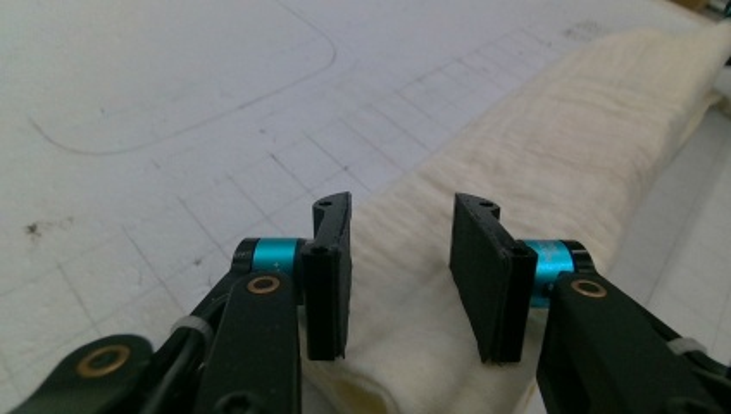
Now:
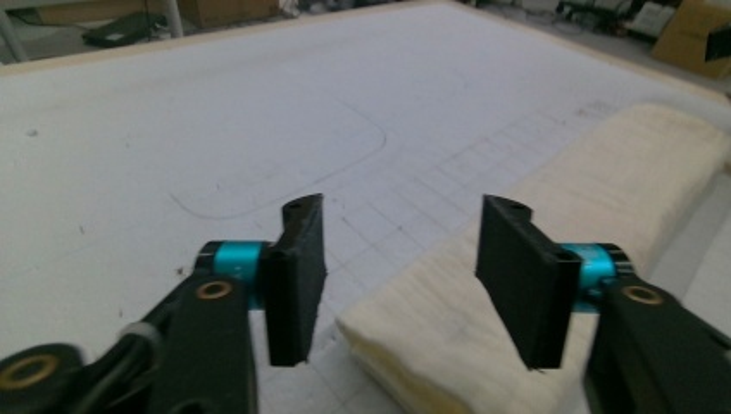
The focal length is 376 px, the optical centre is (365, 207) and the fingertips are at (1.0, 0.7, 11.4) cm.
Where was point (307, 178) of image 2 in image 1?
[229, 102]
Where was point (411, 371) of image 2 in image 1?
[351, 370]
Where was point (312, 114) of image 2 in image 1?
[244, 21]
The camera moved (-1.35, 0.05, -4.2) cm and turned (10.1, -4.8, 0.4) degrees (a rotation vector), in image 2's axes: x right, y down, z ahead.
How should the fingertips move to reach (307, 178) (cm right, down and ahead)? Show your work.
In image 1: (229, 102)
Lens distortion: small
Without the rotation = (229, 102) rotated by (-10.1, 4.8, -0.4) degrees = (267, 173)
Parallax in x = 267 − 307 = -40 px
Pixels from centre = 267 − 365 = -98 px
Depth = (focal length × move right − pixels from centre × move ahead) / parallax = (376 × (-1.35) − (-98) × (-4.2)) / (-40) = (-507.6 − 411.6) / (-40) = -919.2 / (-40) = 23.0 cm
Right of the camera = (x − centre x) × depth / focal length = (307 − 365) × 23.0 / 376 = -3.5 cm
Down from the camera = (y − centre y) × depth / focal length = (178 − 207) × 23.0 / 376 = -1.8 cm
From the fingertips = (right, down, depth) − fingertips = (-3.5, -1.8, 23.0) − (1.0, 0.7, 11.4) = (-4.5, -2.5, 11.6) cm
If I closed now, would that point be between the fingertips? no
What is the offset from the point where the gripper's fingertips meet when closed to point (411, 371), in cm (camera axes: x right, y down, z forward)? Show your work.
In image 1: (351, 370)
Lens distortion: small
Without the rotation = (351, 370) rotated by (-10.1, 4.8, -0.4) degrees = (384, 456)
Parallax in y = 456 − 371 = 85 px
Pixels from centre = 456 − 207 = 249 px
Depth = (focal length × move down − pixels from centre × move ahead) / parallax = (376 × 0.05 − 249 × (-4.2)) / 85 = (18.8 − (-1045.8)) / 85 = 1064.6 / 85 = 12.5 cm
Right of the camera = (x − centre x) × depth / focal length = (411 − 365) × 12.5 / 376 = 1.5 cm
Down from the camera = (y − centre y) × depth / focal length = (371 − 207) × 12.5 / 376 = 5.5 cm
From the fingertips = (right, down, depth) − fingertips = (1.5, 5.5, 12.5) − (1.0, 0.7, 11.4) = (0.5, 4.8, 1.1) cm
If I closed now, would that point be between the fingertips? no
